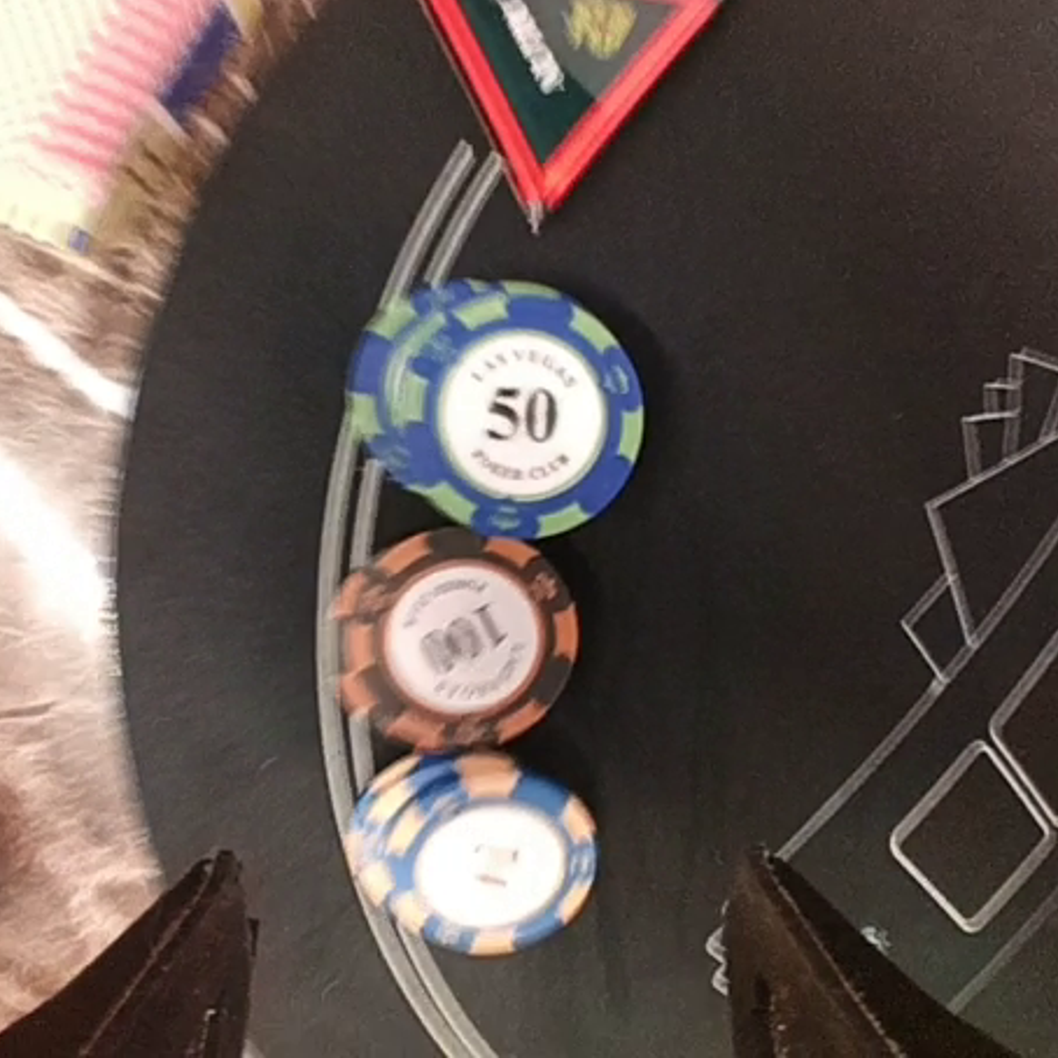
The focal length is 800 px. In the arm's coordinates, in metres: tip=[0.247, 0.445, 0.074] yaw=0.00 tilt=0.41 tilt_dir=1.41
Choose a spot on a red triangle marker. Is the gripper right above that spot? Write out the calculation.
Red triangle marker: at (558, 33)
Spot straight below the gripper: (473, 784)
Gap right in the picture ~ 0.017 m
Gap up in the picture ~ 0.141 m
Picture right, in the arm's axes = (cos(yaw), sin(yaw)) = (cos(0.00), sin(0.00)) = (1.000, 0.000)
Picture up, in the arm's axes = (-sin(yaw), cos(yaw)) = (0.000, 1.000)
Move = gap right * picture right + gap up * picture up = 0.017 * (1.000, 0.000) + 0.141 * (0.000, 1.000) = (0.017, 0.141) m
New position = tip + move = (0.247, 0.445) + (0.017, 0.141) = (0.264, 0.586) m
Distance to move = sqrt(0.017**2 + 0.141**2) = 0.142 m
Lined up (within 0.02 m)? 0.142 >= 0.02, so no
